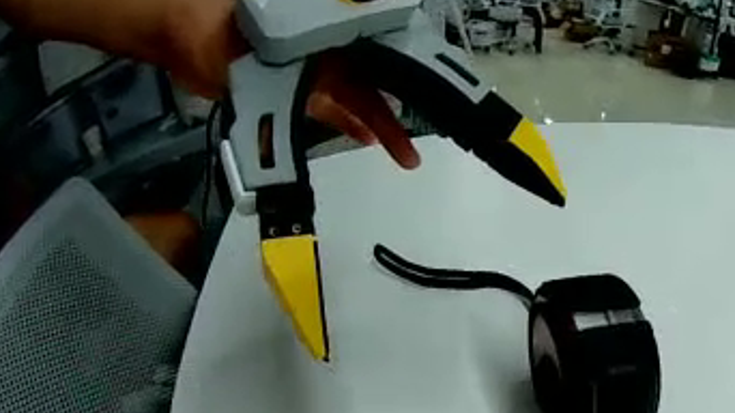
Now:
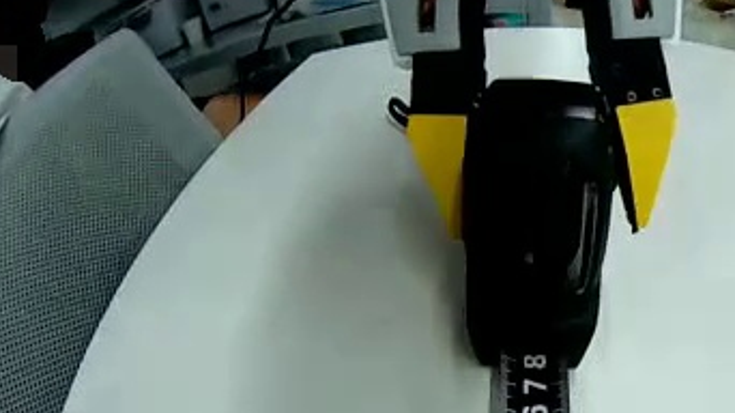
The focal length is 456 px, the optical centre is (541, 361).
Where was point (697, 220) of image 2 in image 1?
[665, 324]
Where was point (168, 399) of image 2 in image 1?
out of view
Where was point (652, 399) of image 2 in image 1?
out of view
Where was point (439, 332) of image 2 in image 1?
out of view
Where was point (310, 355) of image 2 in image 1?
out of view
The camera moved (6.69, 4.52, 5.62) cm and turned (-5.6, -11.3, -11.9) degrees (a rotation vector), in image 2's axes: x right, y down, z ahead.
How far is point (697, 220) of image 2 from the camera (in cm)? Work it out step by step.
In image 1: (665, 324)
Lens distortion: too large to triangulate
Depth: about 22.3 cm
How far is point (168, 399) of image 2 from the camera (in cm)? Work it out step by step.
In image 1: out of view, so can't triangulate
Depth: about 15.3 cm
